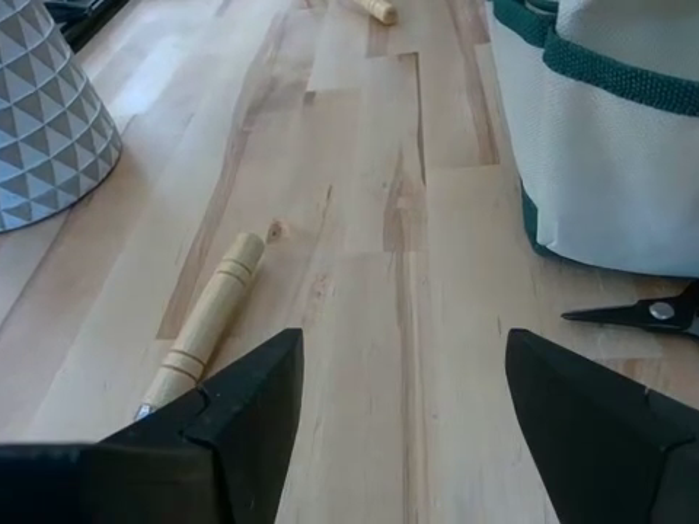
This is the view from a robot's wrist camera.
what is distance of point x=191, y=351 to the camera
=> About 20.0 cm
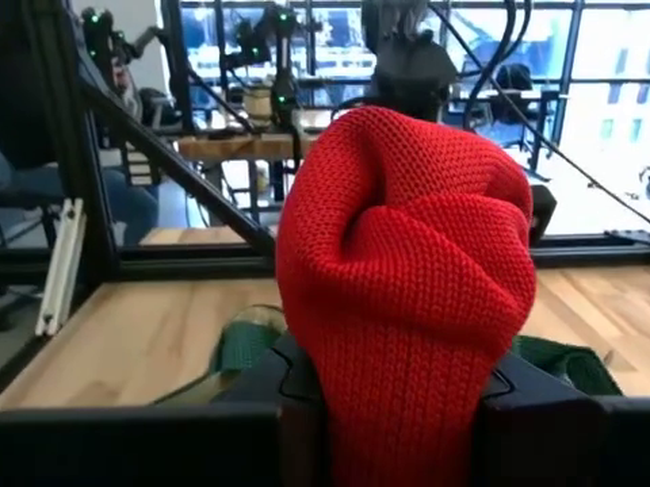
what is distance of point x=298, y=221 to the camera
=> About 7.3 cm
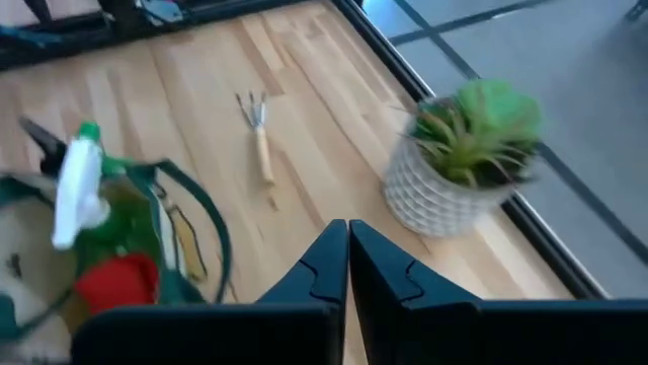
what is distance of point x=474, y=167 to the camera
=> About 30.5 cm
